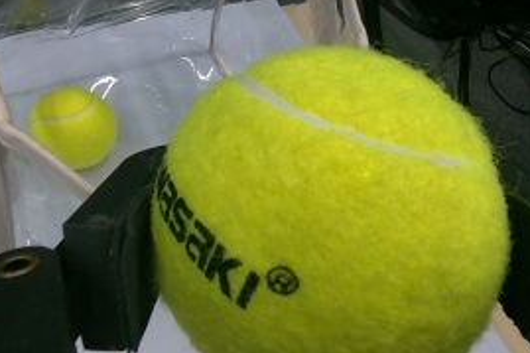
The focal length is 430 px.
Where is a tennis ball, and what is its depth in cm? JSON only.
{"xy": [330, 223], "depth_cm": 5.9}
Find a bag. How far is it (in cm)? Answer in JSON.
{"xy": [127, 6], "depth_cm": 42.6}
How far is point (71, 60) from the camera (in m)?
0.42
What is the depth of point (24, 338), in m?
0.05
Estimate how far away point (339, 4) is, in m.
0.27
